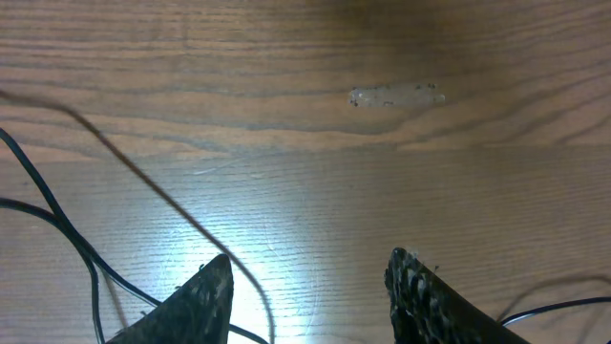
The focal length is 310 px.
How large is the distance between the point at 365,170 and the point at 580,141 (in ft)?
0.650

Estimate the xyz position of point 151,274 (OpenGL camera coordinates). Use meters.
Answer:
(-0.129, -0.089, -0.262)

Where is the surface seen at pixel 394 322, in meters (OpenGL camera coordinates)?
(0.026, -0.043, -0.087)

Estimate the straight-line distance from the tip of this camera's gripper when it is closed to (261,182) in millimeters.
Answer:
168

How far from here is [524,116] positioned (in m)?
0.267

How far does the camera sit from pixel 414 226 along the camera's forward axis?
274 millimetres

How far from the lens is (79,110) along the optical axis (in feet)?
0.780

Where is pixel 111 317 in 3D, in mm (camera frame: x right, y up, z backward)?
(-165, -127, -265)

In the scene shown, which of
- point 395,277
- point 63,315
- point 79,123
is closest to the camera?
point 395,277

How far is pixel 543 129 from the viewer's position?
0.270 meters

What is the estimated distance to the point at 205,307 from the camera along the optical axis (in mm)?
82

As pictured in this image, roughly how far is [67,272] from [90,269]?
1.9 cm

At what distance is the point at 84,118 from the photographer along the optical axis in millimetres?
239

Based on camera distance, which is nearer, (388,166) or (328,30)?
(328,30)

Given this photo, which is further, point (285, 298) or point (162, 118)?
point (285, 298)

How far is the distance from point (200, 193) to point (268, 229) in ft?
0.210

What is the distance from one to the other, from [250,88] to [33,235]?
0.699 feet

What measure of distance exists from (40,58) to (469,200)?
1.198 ft

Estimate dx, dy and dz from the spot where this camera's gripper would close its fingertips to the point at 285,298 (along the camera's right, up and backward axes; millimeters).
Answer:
(-15, -79, -180)

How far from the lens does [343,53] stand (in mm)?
247

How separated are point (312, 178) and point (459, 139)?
0.131 m

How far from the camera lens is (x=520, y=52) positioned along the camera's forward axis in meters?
0.258

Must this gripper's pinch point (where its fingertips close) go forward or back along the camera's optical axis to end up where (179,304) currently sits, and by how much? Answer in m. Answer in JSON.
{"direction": "back", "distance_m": 0.024}

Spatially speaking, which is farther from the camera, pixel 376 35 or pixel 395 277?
pixel 376 35

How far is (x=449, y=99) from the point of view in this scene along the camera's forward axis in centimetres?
25.9

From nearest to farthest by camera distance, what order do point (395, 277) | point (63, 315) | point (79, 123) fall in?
point (395, 277) → point (79, 123) → point (63, 315)

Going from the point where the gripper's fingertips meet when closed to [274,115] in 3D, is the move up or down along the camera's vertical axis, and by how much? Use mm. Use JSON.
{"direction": "up", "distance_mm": 79}
